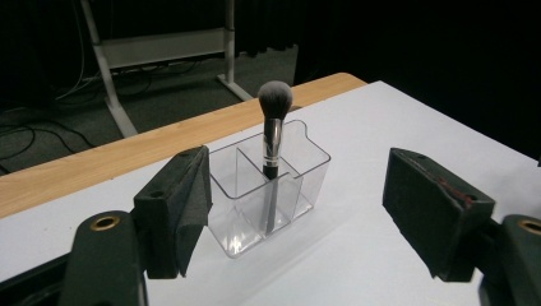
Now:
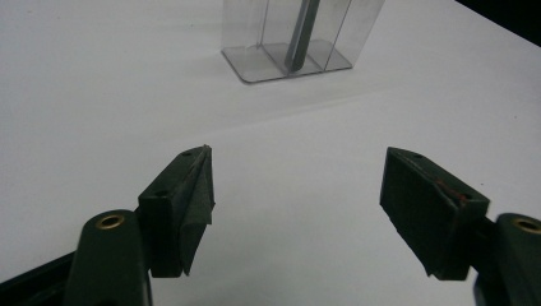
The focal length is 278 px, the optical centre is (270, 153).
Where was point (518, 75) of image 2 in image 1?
[447, 167]
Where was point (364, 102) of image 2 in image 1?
[327, 246]
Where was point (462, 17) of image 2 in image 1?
[398, 105]
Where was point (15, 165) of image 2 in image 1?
out of view
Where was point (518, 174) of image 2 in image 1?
[452, 289]
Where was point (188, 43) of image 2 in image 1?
hidden
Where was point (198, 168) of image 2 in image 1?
on the gripper
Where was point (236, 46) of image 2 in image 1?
[220, 231]
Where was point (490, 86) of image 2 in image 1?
hidden
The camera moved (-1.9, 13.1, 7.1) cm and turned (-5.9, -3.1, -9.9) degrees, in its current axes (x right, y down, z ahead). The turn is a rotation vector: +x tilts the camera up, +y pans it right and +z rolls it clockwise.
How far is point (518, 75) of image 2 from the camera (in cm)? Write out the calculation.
Match in image 1: (447, 167)
Lens distortion: small
With the camera's turn undone = (447, 167) rotated by (5.9, 3.1, 9.9) degrees = (465, 171)
Parallax in y = 171 − 75 = 96 px
Pixels from centre = 171 − 153 = 18 px
Depth = (focal length × move down − pixels from centre × move ahead) ÷ parallax = (278 × 13.1 − 18 × 7.1) ÷ 96 = (3641.8 − 127.8) ÷ 96 = 3514 ÷ 96 = 36.6 cm
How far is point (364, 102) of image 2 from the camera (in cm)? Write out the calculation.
Match in image 1: (327, 246)
Lens distortion: small
With the camera's turn undone = (327, 246) rotated by (5.9, 3.1, 9.9) degrees = (327, 225)
Parallax in y = 225 − 102 = 123 px
Pixels from centre = 225 − 153 = 72 px
Depth = (focal length × move down − pixels from centre × move ahead) ÷ parallax = (278 × 13.1 − 72 × 7.1) ÷ 123 = (3641.8 − 511.2) ÷ 123 = 3130.6 ÷ 123 = 25.5 cm
